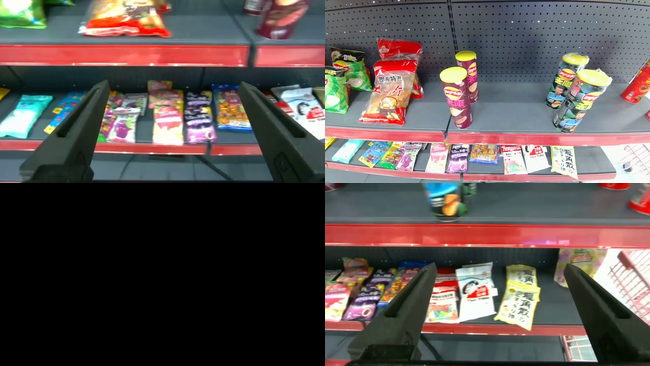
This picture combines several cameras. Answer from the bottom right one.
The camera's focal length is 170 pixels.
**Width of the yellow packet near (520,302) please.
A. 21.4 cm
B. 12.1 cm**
B.

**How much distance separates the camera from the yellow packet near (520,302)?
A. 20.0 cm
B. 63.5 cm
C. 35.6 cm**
B.

